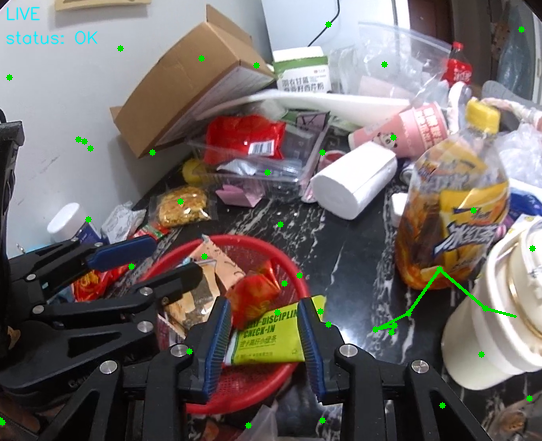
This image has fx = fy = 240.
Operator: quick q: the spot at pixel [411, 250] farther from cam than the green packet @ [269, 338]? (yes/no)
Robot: Yes.
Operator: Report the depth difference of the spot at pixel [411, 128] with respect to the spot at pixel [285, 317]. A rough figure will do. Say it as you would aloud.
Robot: Fourteen centimetres.
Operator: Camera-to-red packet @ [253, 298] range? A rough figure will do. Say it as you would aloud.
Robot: Nineteen centimetres.
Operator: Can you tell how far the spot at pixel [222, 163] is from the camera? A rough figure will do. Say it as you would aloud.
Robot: Forty centimetres.
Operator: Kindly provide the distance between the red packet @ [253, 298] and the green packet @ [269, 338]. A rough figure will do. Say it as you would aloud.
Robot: Three centimetres.
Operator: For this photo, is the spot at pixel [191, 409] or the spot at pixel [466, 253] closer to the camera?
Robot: The spot at pixel [191, 409].
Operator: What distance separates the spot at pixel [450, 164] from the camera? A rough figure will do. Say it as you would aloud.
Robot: Fifteen centimetres.
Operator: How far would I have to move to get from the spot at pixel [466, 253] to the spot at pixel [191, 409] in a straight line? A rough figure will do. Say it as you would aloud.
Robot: Twenty-seven centimetres.
